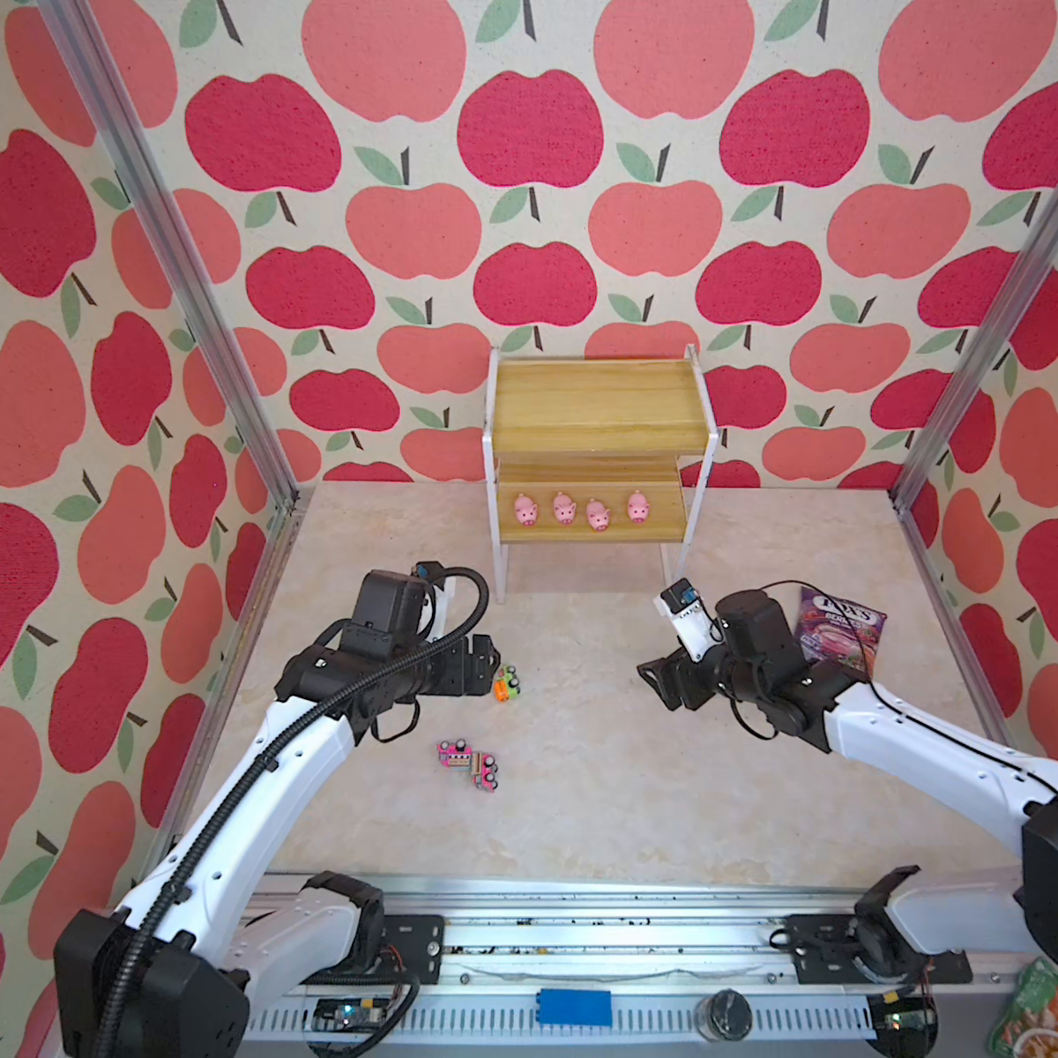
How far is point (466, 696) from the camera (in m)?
0.705
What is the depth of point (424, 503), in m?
1.227
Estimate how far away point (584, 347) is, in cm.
105.5
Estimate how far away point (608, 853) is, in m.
0.827
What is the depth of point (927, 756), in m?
0.518
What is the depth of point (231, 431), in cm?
111.3
